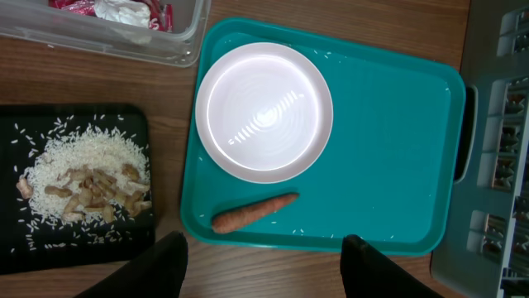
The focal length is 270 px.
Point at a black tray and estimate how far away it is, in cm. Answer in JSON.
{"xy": [34, 117], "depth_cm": 32.1}
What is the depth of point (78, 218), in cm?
33.6
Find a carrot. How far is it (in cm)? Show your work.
Position in the image: (234, 219)
Endpoints: (213, 227), (294, 200)
Span in pixels = √((294 − 213)² + (227 − 200)²) = 85 px
Real span ≈ 11.8 cm
Distance = focal length × real span / span in pixels = 270 × 11.8 / 85 = 37.5 cm
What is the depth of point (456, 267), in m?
0.41
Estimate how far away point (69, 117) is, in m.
0.33
